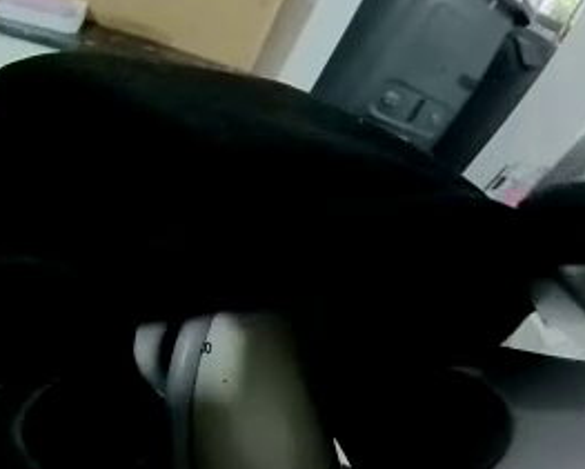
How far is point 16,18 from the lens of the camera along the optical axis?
268 mm

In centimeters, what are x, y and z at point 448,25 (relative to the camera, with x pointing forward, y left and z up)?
(82.0, -47.1, 56.5)

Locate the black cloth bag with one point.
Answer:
(174,218)

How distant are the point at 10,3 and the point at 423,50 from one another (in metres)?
0.983

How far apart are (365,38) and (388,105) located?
0.211 metres

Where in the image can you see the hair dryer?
[252, 430]

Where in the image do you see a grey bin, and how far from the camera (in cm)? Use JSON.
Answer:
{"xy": [432, 65], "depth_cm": 90.4}

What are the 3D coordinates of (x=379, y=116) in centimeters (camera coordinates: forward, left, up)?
(98.5, -27.3, 34.8)

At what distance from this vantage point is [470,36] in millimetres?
866

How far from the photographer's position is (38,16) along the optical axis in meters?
0.280

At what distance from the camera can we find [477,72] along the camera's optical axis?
97.6 centimetres

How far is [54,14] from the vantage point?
0.292m

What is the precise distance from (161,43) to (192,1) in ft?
0.275

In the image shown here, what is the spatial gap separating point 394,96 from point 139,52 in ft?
2.592

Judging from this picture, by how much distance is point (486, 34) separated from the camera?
875 mm

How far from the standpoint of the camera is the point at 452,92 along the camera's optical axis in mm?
1001

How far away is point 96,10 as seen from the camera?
1.156 ft
